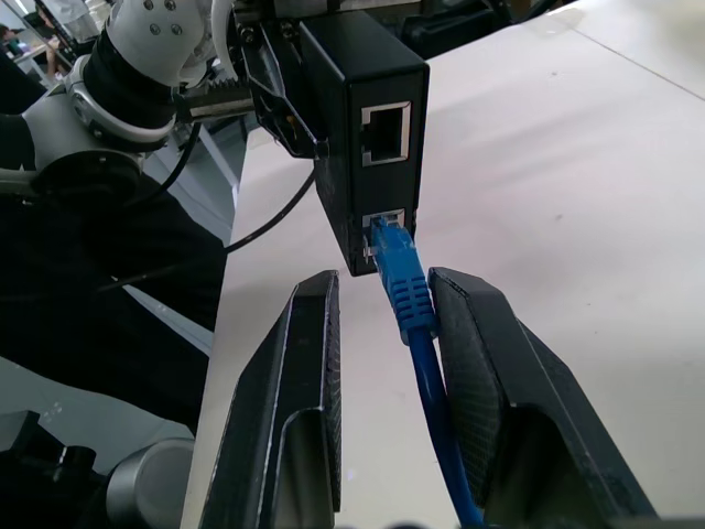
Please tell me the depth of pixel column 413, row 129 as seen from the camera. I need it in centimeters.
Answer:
10.4 cm
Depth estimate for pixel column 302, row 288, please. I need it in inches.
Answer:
3.3 in
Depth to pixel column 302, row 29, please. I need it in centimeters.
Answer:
11.6 cm
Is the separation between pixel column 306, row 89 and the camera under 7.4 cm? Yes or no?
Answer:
no
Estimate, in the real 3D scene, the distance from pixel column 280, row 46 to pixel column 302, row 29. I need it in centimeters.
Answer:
1.3 cm
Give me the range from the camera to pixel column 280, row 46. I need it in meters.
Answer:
0.126 m
